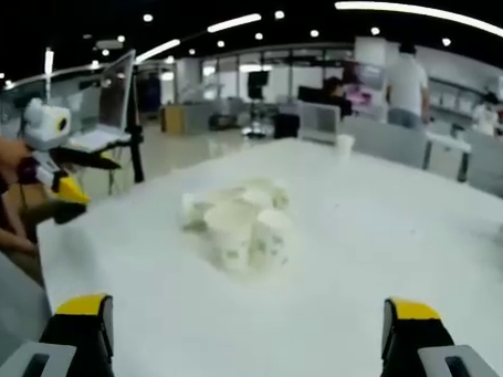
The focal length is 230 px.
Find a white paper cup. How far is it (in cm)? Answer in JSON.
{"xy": [229, 220], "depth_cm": 32.9}
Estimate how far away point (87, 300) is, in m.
0.085
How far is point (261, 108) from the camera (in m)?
4.956
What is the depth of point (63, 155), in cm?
30.8
